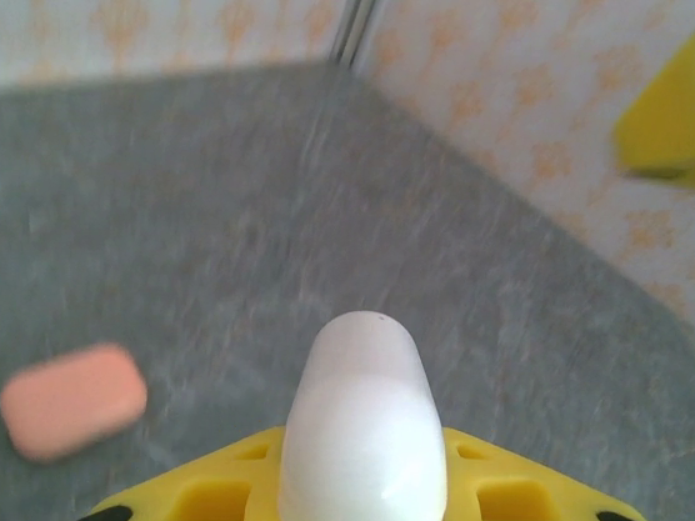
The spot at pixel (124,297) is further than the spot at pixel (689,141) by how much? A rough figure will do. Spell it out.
Eighteen centimetres.
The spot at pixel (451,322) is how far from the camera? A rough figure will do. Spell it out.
Thirty-nine centimetres.
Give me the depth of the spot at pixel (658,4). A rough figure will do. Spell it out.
Fifty centimetres.
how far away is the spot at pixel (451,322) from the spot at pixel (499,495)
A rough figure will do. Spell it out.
Thirty-three centimetres.
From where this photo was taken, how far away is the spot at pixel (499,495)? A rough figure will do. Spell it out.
Seven centimetres.
